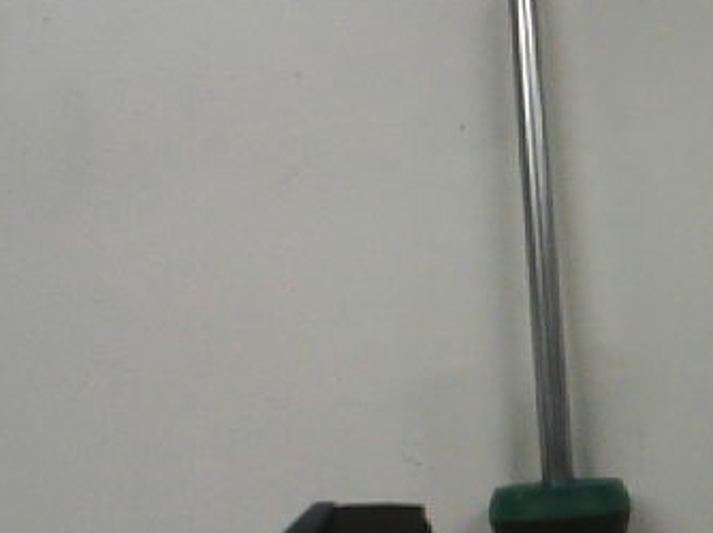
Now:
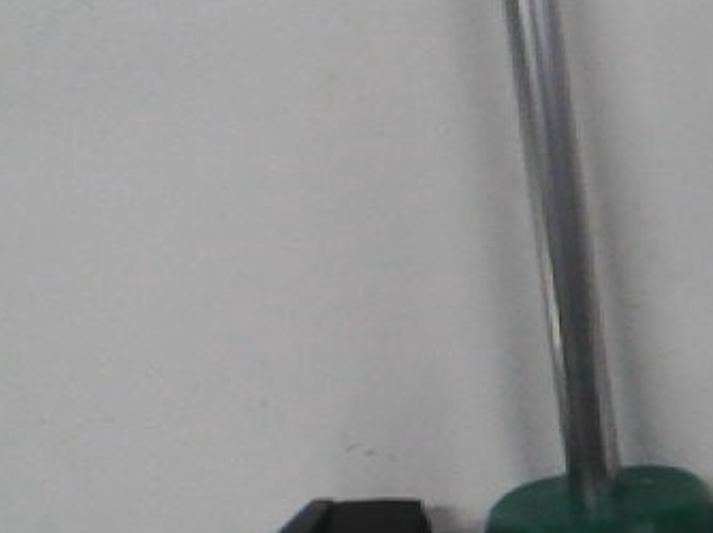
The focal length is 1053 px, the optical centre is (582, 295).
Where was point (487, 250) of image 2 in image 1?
[502, 354]
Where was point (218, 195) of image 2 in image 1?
[339, 311]
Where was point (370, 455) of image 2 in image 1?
[417, 481]
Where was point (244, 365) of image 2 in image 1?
[342, 418]
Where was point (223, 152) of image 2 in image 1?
[345, 285]
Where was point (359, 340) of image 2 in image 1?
[417, 406]
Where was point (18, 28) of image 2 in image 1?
[229, 205]
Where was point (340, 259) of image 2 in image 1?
[410, 354]
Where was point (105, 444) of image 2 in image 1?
[247, 465]
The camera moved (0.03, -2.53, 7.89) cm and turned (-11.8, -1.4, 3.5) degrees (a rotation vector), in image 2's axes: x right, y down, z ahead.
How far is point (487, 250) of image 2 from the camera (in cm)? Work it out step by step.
Same point in image 1: (502, 354)
Lens distortion: small
With the camera's turn undone = (502, 354) rotated by (11.8, 1.4, -3.5) degrees = (524, 140)
Shift in y = 140 - 250 = -110 px
Pixels from centre = 140 - 295 = -155 px
Depth = (focal length × move down - pixels from centre × move ahead) / shift = (1053 × (-2.53) - (-155) × 7.89) / (-110) = (-2664.09 - (-1222.95)) / (-110) = -1441.14 / (-110) = 13.1 cm
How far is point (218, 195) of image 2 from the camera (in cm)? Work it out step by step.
Same point in image 1: (339, 311)
Lens distortion: small
With the camera's turn undone = (339, 311) rotated by (11.8, 1.4, -3.5) degrees = (357, 107)
Shift in x = 357 - 218 = 139 px
Pixels from centre = 357 - 582 = -225 px
Depth = (focal length × move right - pixels from centre × move ahead) / shift = (1053 × 0.03 - (-225) × 7.89) / 139 = (31.59 - (-1775.25)) / 139 = 1806.84 / 139 = 13.0 cm
